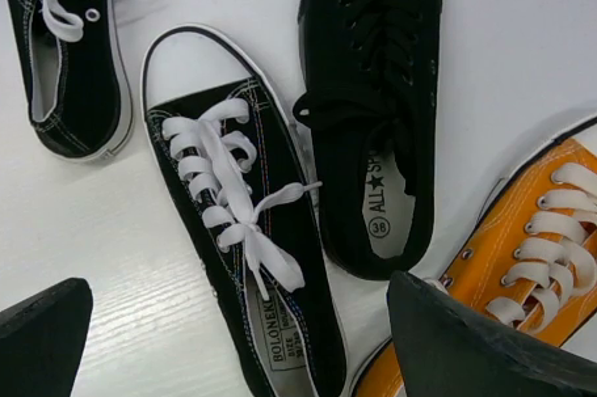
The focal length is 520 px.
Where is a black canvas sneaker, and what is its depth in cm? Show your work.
Pixel: (269, 210)
Endpoints: (197, 250), (312, 204)
Size in the image = √((312 - 197)² + (250 - 204)²) = 124 px
True size ≈ 7.2 cm
Distance = focal length × true size / size in the image = 520 × 7.2 / 124 = 30.2 cm
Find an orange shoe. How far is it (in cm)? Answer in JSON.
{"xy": [575, 218], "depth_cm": 26.7}
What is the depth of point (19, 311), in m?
0.113
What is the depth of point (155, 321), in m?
0.338
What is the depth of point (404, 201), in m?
0.310
